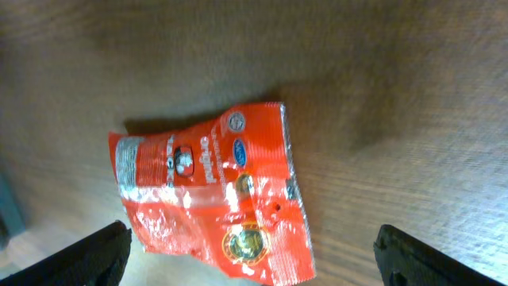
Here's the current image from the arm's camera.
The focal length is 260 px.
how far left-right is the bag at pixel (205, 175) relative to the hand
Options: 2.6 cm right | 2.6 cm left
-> 2.6 cm left
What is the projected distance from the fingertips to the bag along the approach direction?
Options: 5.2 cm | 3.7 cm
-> 5.2 cm
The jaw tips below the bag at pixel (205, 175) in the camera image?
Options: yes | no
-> yes
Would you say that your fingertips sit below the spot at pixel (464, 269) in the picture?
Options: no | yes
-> no
